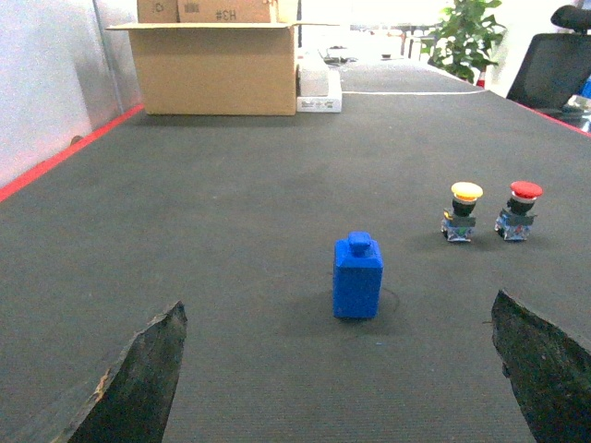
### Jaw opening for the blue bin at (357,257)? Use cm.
5 cm

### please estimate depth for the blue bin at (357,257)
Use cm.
37 cm

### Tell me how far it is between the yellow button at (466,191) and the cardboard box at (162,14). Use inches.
38 in

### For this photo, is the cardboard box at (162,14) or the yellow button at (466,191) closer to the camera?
the yellow button

